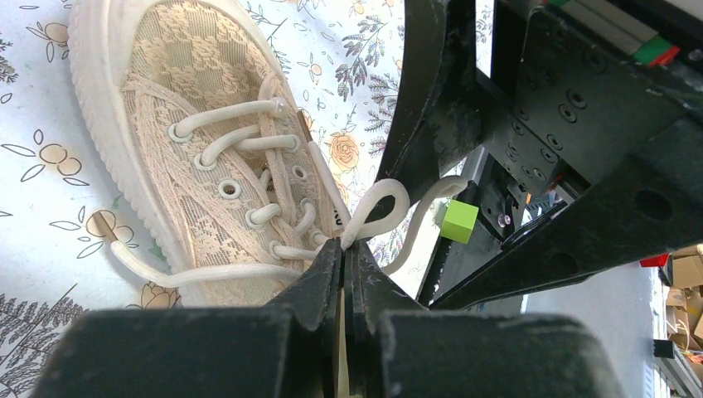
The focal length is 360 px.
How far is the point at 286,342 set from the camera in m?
0.033

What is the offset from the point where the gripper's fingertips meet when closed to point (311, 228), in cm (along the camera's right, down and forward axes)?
(-1.7, -0.7, 1.7)

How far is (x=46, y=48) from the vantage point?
0.545ft

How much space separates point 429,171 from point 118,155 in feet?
0.434

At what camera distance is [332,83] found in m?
0.273

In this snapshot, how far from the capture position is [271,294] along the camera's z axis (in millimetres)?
141

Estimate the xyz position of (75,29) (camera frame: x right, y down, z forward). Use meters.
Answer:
(-0.116, -0.073, 0.148)

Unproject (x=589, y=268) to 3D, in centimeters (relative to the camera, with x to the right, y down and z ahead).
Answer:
(6.3, 1.7, 9.4)

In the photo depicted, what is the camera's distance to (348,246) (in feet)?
0.424

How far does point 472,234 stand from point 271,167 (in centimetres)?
24.1

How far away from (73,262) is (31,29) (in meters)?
0.110

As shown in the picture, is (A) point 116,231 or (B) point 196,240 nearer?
(B) point 196,240

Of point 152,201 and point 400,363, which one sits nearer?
point 400,363

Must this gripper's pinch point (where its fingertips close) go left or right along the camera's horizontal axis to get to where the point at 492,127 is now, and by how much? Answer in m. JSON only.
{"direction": "right", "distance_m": 0.060}

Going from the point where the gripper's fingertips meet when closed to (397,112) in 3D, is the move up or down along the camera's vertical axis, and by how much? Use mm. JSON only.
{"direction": "up", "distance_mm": 53}

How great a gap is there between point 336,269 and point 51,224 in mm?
136

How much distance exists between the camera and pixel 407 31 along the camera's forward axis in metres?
0.113

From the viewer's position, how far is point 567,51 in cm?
8.4

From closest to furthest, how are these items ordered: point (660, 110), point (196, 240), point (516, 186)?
point (660, 110)
point (196, 240)
point (516, 186)

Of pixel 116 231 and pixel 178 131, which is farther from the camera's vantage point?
pixel 116 231

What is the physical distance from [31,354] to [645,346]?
75.4 cm

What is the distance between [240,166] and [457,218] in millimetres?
210

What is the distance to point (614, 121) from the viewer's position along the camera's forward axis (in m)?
0.085

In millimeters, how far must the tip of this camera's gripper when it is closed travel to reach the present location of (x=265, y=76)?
99

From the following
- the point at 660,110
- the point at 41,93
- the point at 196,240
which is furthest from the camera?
the point at 41,93

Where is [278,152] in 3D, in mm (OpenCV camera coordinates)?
(-35, -23, 164)

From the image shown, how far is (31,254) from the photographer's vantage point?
0.148 m
